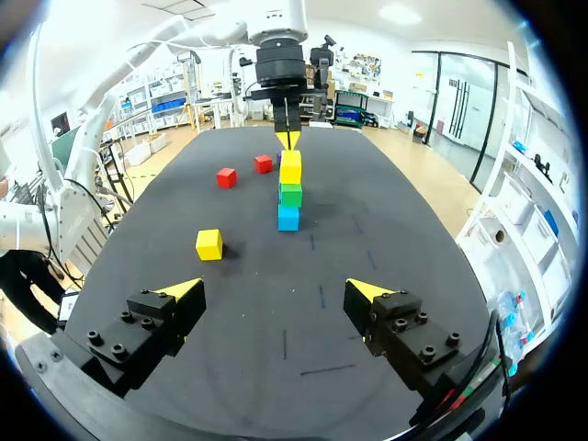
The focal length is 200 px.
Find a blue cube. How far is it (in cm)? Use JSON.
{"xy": [288, 216], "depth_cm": 28.1}
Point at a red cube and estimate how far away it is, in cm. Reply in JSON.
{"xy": [227, 175], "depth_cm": 37.4}
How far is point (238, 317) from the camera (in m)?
0.193
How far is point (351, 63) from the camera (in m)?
3.049
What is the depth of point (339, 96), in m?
3.423
